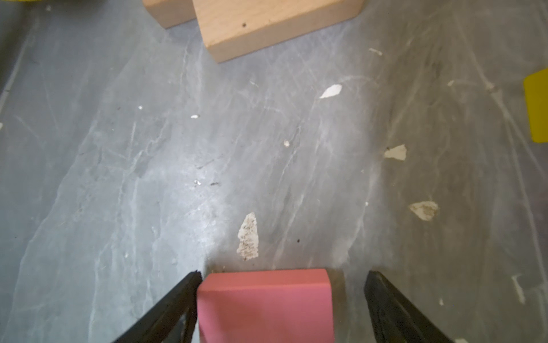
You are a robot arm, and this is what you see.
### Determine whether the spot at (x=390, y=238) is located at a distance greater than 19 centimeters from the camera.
no

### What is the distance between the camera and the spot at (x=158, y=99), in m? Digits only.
0.101

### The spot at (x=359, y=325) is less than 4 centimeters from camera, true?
no

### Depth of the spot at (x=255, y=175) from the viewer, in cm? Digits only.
9.7

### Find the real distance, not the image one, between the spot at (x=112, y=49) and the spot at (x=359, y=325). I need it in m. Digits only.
0.184

